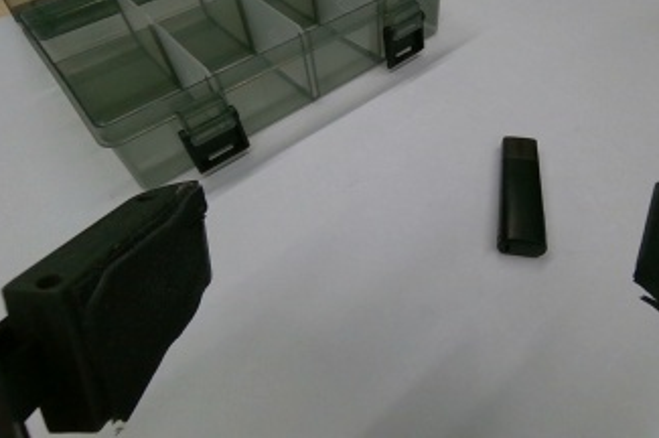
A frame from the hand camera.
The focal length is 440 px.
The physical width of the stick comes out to 0.7in.
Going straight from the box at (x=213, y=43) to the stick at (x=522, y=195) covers 7.9in.
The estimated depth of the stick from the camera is 7.2in.
